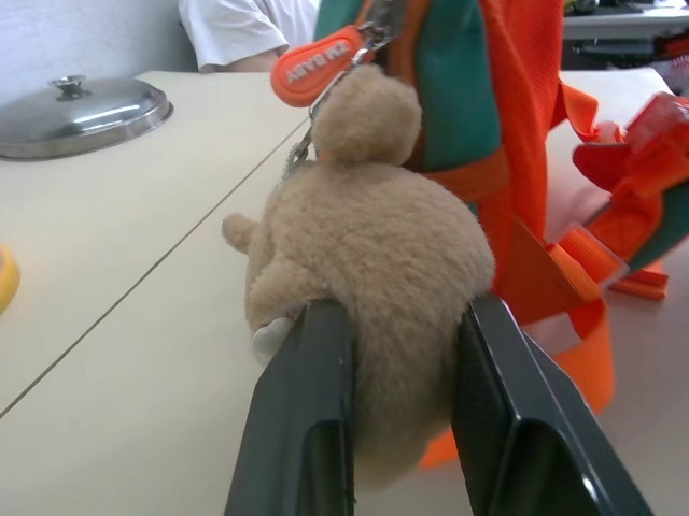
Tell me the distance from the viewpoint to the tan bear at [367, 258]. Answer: Roughly 8.0 centimeters.
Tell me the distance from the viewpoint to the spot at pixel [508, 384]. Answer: Roughly 6.1 centimeters.
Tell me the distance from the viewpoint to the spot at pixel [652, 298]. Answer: Roughly 25.7 centimeters.
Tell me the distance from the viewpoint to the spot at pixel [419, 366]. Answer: Roughly 7.5 centimeters.
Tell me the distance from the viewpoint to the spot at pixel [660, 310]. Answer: Roughly 25.0 centimeters.
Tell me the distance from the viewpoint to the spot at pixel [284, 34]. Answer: Roughly 80.6 centimeters.
